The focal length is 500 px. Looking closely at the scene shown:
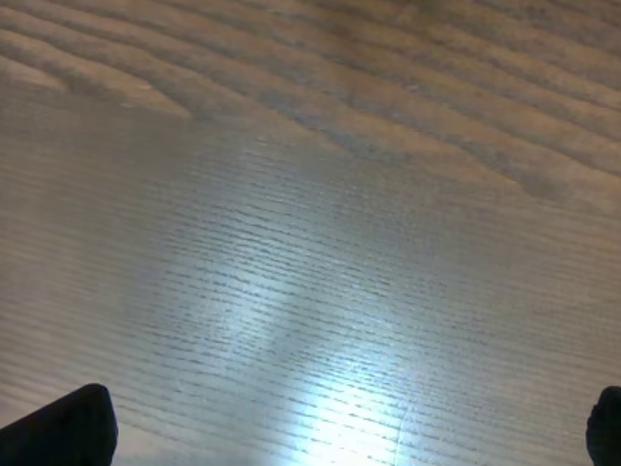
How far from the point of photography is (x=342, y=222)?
245 millimetres

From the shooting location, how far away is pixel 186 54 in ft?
0.766

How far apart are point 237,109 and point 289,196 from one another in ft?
0.154

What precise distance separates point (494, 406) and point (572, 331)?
58 millimetres

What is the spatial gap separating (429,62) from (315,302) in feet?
0.420

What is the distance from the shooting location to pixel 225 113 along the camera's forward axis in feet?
0.781

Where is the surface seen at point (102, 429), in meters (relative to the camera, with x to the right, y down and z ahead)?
(-0.039, 0.037, 0.096)

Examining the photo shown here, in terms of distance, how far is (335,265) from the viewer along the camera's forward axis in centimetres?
25.1

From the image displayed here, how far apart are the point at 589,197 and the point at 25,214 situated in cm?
27.9

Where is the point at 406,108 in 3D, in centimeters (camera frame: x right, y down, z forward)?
(4.5, -5.7, 22.8)

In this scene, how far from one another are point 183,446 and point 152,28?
0.222m

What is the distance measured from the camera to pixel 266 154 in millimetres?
241

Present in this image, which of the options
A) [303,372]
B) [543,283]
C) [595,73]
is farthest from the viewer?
[303,372]

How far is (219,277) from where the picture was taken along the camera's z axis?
259 millimetres

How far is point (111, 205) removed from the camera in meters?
0.256

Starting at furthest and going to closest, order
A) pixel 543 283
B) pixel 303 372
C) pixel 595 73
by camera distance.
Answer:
pixel 303 372
pixel 543 283
pixel 595 73

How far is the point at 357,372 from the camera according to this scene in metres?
0.264

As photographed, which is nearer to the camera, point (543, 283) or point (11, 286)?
point (543, 283)

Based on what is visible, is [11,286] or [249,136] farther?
[11,286]

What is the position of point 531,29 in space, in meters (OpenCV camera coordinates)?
(0.097, -0.089, 0.213)

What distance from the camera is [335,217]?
244 millimetres

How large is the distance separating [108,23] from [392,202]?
15.5 cm

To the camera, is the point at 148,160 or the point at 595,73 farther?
the point at 148,160
